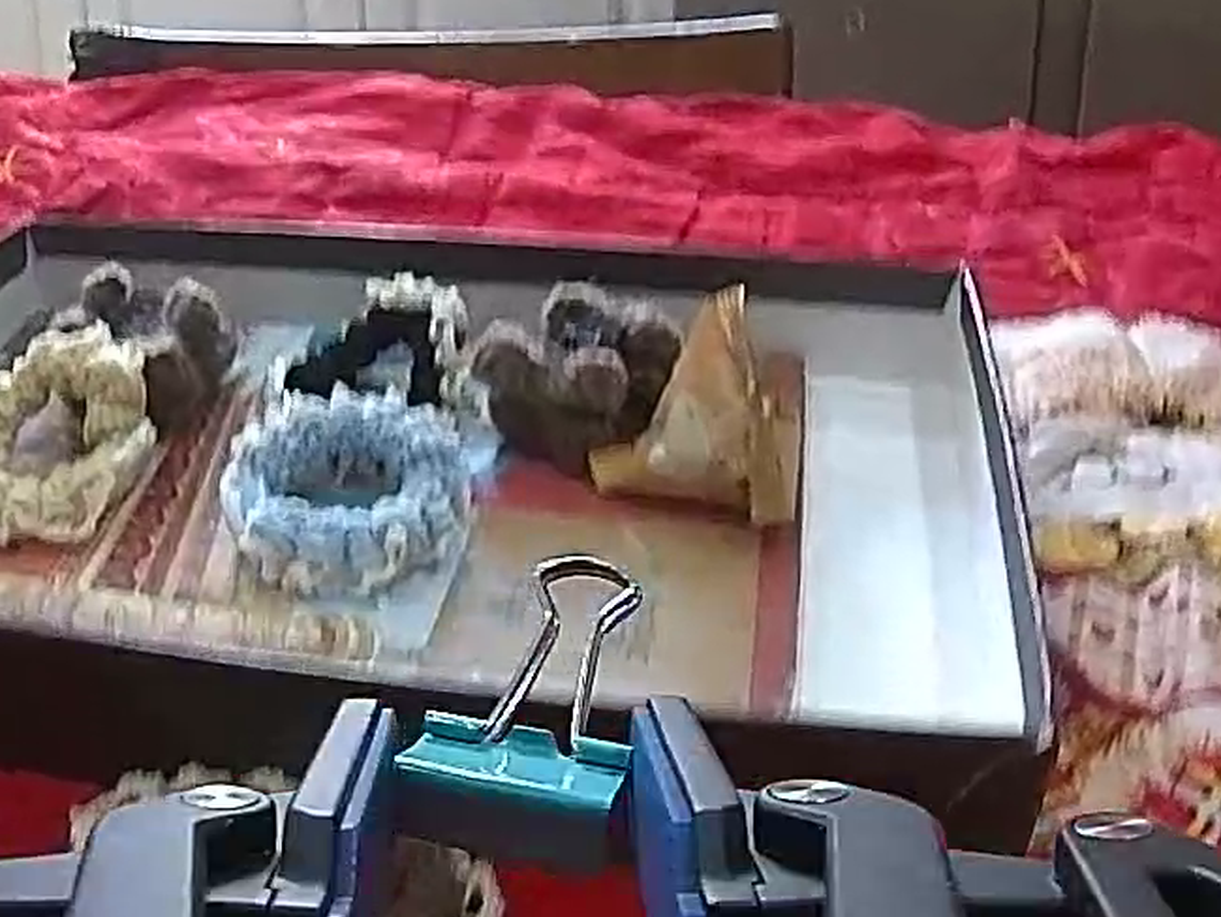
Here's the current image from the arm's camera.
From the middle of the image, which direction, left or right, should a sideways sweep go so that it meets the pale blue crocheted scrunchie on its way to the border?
left
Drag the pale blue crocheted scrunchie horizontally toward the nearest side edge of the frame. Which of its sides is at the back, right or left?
right
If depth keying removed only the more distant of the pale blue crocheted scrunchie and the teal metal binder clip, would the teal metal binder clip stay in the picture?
yes
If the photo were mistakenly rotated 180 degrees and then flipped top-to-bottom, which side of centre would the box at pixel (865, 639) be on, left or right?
left
